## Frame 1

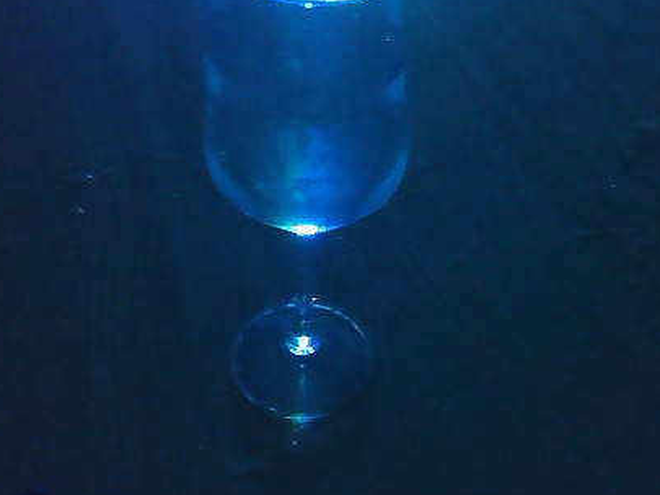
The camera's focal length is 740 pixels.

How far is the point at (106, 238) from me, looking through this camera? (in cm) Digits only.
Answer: 44.4
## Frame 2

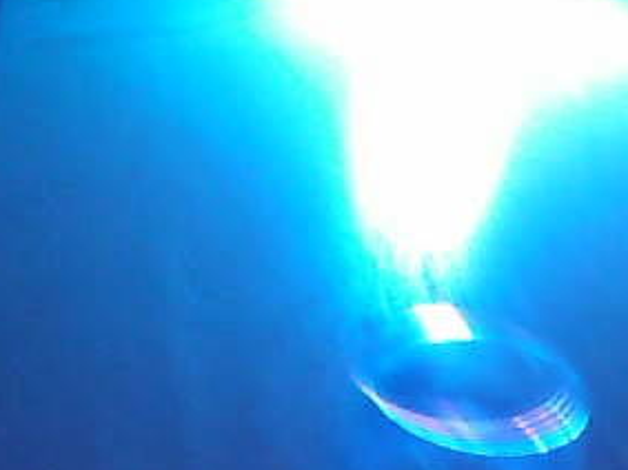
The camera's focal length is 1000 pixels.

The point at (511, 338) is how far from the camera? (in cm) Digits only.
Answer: 68.0
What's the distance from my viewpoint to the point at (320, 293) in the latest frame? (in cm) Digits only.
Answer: 72.3
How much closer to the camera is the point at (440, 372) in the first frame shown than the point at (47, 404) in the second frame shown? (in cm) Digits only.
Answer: 21.2
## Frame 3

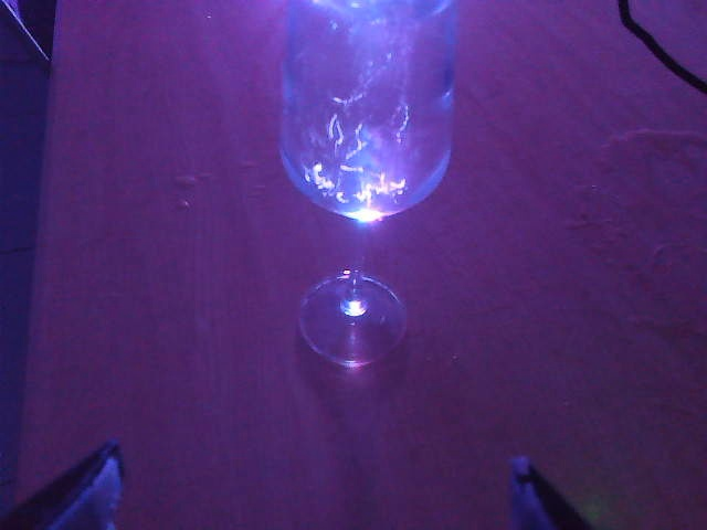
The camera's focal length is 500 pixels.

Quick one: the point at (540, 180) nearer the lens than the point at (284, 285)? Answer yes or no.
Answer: no
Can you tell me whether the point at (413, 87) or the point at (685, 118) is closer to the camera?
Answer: point at (413, 87)
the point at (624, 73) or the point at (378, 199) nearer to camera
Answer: point at (378, 199)
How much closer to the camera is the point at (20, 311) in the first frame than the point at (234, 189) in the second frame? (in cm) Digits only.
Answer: 46.6
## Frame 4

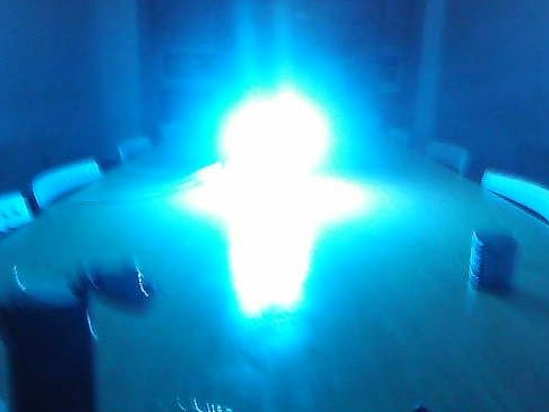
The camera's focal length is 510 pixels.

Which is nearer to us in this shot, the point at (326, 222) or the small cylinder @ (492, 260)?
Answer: small cylinder @ (492, 260)
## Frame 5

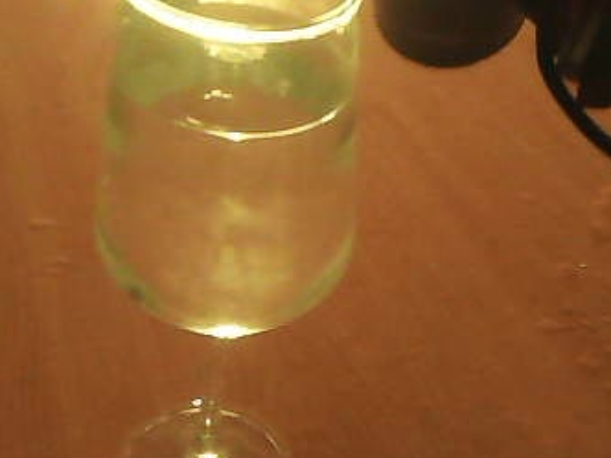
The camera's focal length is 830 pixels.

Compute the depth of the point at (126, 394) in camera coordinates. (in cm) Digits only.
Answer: 37.1
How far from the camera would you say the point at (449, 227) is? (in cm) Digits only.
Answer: 48.0
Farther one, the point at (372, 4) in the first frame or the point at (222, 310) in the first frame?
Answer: point at (222, 310) in the first frame
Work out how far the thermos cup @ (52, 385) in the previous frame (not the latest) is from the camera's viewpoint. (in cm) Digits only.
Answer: 37.9
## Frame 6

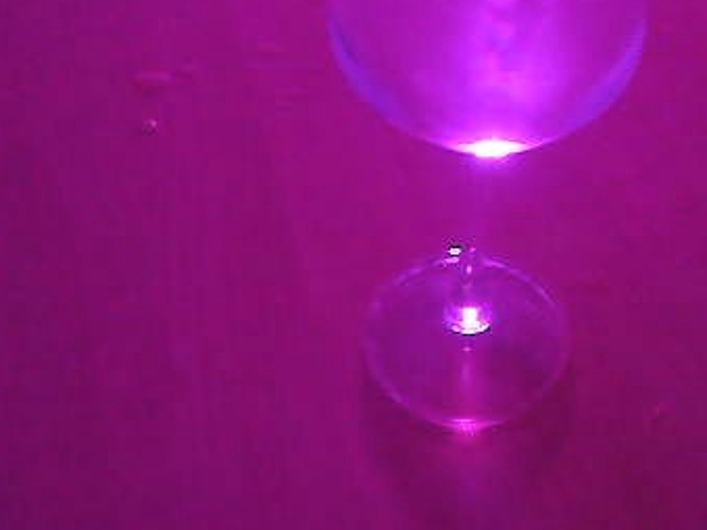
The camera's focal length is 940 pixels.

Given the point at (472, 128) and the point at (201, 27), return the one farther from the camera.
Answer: point at (201, 27)
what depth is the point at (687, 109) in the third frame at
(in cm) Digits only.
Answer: 50.6
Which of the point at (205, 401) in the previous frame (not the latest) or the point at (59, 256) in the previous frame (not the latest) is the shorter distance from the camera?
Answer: point at (205, 401) in the previous frame (not the latest)
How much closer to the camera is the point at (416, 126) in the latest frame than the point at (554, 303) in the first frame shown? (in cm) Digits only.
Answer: 20.4
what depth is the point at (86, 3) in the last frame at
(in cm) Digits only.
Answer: 46.9
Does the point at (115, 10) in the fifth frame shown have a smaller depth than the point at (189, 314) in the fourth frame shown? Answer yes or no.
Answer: yes
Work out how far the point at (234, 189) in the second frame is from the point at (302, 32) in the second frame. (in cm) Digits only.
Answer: 48.1
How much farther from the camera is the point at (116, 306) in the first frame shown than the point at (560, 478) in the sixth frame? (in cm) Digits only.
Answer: 10.5
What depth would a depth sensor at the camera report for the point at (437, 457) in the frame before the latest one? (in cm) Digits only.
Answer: 36.5
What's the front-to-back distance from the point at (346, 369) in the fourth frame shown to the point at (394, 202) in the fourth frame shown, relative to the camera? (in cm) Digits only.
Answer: 82.1
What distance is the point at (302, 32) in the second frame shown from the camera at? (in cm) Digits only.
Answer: 130.2
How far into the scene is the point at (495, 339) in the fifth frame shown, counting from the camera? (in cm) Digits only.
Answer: 42.0
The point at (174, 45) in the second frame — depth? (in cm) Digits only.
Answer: 121.5
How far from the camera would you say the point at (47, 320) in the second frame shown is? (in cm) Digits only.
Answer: 67.8
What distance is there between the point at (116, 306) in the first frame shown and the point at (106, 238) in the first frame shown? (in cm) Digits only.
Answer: 5.1
